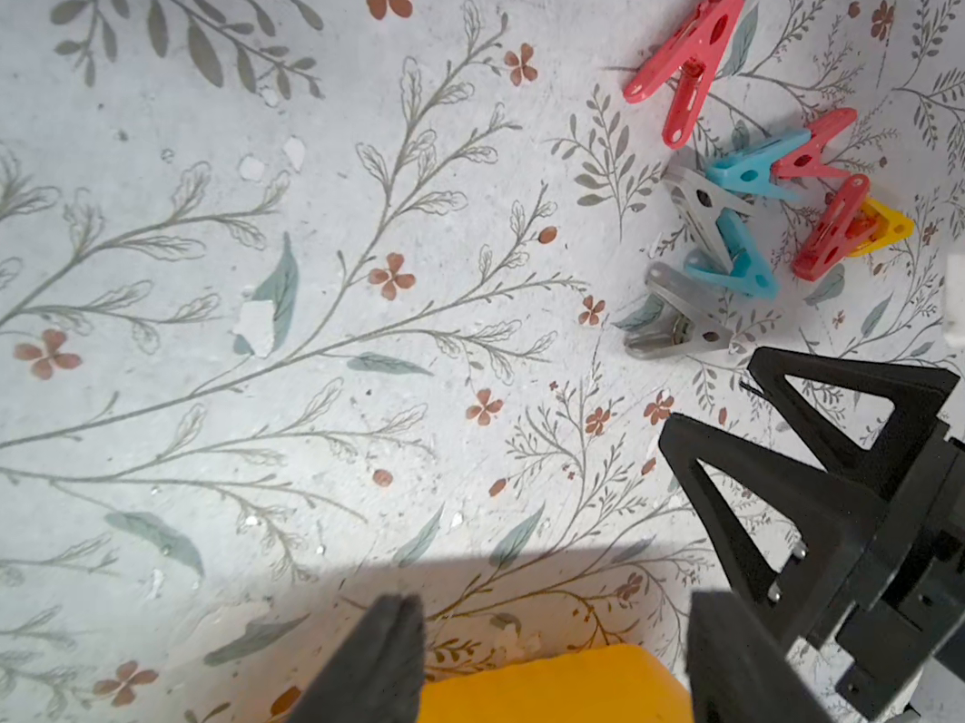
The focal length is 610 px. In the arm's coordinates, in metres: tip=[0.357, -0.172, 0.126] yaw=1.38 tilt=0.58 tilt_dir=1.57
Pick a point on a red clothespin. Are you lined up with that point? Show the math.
Red clothespin: at (845, 227)
Going straight down, the gripper lands at: (360, 328)
Gap right in the image ≈ 0.233 m
Gap up in the image ≈ -0.003 m
Image right, in the arm's axes = (cos(yaw), sin(yaw)) = (cos(1.38), sin(1.38)) = (0.190, 0.982)
Image up, in the arm's axes = (-sin(yaw), cos(yaw)) = (-0.982, 0.190)
Move = gap right × image right + gap up × image up = 0.233 × (0.190, 0.982) + (-0.003) × (-0.982, 0.190) = (0.047, 0.228) m
Target = tip + move = (0.357, -0.172) + (0.047, 0.228) = (0.404, 0.056) m
Distance to move = √(0.047² + 0.228²) = 0.233 m
Lined up (within 0.02 m)? 0.233 ≥ 0.02, so no
